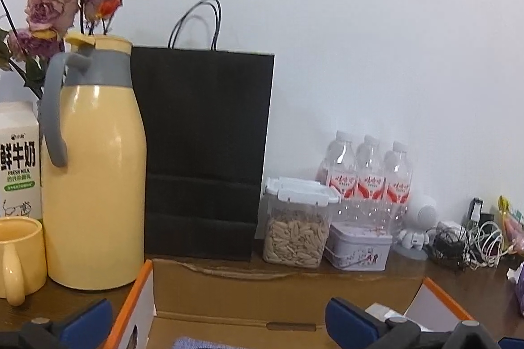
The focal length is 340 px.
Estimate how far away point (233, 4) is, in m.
0.52
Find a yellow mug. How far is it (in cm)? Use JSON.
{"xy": [9, 244], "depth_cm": 32.1}
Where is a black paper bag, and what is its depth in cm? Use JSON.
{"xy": [203, 103], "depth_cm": 47.5}
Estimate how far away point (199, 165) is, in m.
0.50
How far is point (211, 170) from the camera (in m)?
0.50
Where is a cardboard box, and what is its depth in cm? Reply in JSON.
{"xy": [260, 311], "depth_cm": 35.6}
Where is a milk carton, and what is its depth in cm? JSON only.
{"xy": [14, 131], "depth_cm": 40.9}
